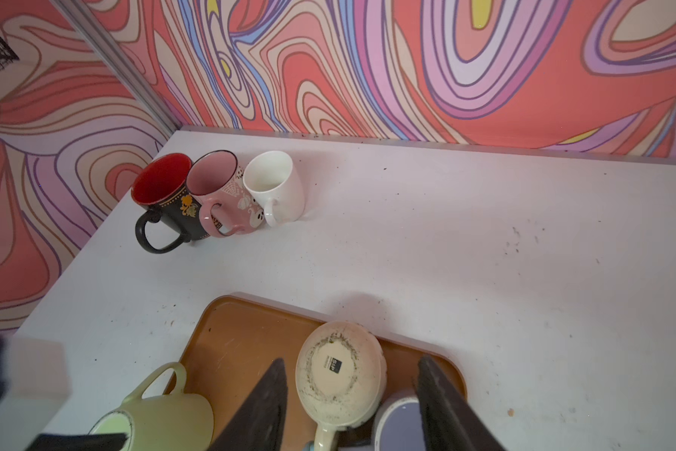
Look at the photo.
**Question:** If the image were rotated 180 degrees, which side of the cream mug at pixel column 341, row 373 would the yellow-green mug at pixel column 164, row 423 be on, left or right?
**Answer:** right

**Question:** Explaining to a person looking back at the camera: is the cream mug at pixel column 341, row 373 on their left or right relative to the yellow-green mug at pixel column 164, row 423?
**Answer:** left

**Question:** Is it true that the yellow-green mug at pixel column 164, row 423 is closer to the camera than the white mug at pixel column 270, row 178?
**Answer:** yes

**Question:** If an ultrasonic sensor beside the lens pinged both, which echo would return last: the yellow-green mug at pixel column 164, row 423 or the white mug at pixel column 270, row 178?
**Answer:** the white mug

